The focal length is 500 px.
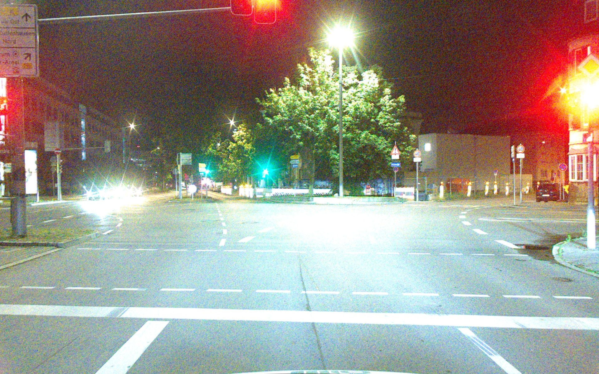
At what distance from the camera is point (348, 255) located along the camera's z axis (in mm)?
10896

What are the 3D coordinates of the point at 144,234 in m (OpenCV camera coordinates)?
(-4.88, 1.48, 15.39)

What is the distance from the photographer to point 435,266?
937 cm

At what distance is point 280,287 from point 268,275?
106 centimetres

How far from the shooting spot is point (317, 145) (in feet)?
133

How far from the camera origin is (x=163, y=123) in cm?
5908

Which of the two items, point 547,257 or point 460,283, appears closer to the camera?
point 460,283

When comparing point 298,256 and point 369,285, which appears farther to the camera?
point 298,256

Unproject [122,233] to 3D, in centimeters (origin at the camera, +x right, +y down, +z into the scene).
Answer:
(-577, 150, 1597)

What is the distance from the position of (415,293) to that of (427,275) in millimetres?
1562

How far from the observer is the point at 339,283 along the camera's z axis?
7.83m

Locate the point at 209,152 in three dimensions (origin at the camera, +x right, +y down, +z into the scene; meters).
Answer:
(-11.85, -3.76, 62.67)

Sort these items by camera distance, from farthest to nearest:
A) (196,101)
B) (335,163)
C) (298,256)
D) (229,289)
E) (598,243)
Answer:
(196,101) > (335,163) > (598,243) > (298,256) > (229,289)

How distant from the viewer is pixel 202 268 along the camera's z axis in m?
9.20

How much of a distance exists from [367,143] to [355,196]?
5372 mm

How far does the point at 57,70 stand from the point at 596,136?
29.0m

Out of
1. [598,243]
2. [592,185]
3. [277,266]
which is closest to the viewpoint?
[277,266]

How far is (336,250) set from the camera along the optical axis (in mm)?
11668

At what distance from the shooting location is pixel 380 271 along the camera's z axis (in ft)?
29.3

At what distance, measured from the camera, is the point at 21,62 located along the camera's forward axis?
42.0 ft

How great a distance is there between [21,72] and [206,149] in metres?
47.8

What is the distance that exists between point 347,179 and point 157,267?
127 feet

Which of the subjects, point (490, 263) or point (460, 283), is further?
point (490, 263)
